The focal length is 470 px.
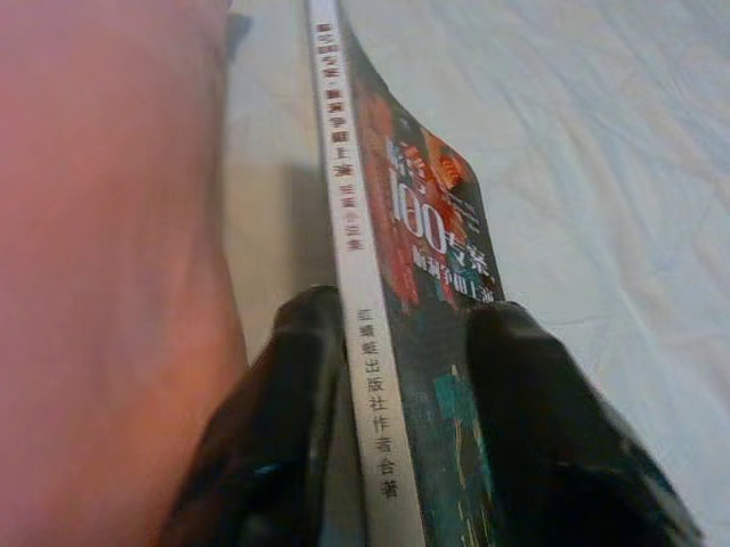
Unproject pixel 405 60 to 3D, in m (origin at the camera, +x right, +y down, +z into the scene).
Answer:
(0.025, -0.148, 0.317)

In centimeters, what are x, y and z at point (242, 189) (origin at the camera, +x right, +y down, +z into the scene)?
(-6.3, -4.2, 22.7)

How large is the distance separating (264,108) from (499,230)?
0.150 metres

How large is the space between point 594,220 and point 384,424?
222 mm

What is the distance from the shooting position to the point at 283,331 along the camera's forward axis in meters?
0.091

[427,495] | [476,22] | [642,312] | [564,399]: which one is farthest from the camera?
[476,22]

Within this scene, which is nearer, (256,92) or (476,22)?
(256,92)

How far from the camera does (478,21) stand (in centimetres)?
36.7

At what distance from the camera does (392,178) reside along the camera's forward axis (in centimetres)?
14.4

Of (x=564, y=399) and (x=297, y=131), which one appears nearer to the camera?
(x=564, y=399)

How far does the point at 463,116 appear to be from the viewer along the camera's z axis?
29.5 cm

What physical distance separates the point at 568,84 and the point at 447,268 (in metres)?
0.249

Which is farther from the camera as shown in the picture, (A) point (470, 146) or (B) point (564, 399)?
(A) point (470, 146)

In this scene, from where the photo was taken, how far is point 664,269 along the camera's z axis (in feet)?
0.834

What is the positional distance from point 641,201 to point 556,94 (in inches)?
4.08

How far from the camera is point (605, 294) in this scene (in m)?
0.237

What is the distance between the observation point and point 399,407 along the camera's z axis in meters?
0.094

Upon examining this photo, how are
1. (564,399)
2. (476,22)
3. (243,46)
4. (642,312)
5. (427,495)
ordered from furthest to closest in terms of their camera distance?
(476,22) → (243,46) → (642,312) → (427,495) → (564,399)

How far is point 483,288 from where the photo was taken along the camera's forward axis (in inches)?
7.67

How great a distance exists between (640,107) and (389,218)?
31.0 centimetres

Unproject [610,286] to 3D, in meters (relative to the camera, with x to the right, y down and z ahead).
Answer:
(0.128, 0.007, 0.241)

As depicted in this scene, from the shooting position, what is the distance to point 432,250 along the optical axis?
0.534 ft

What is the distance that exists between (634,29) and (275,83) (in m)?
0.339
